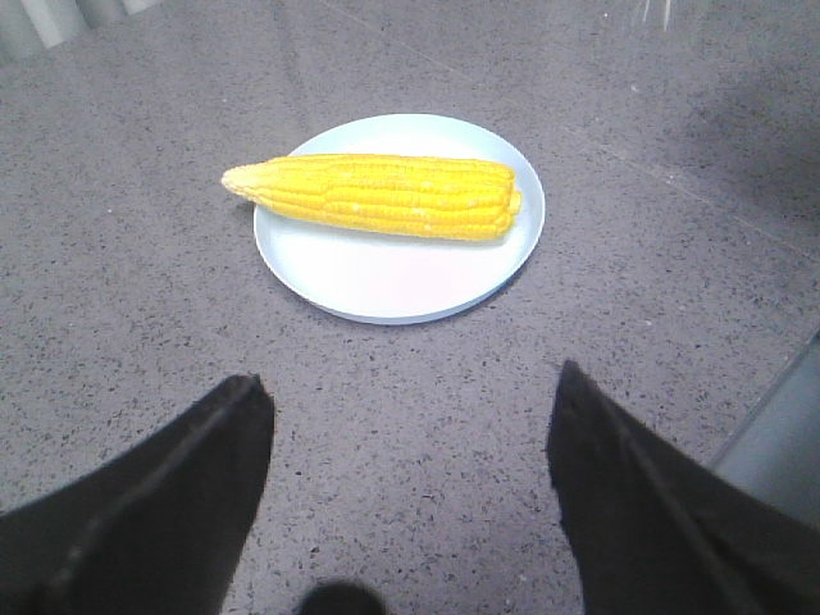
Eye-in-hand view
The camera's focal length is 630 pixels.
- Do you think the corn is narrow enough for the gripper fingers if they open to 0.7 inches? Write 1 for yes and 0 for no.
- 0
- Hey, how would you shift the corn at [400, 195] so it ends up where the plate at [363, 276] is? Use the camera's left/right, up/down and forward/back. I need it in inches. Roughly is fine.
- 1 inch to the left / 2 inches down / 1 inch forward.
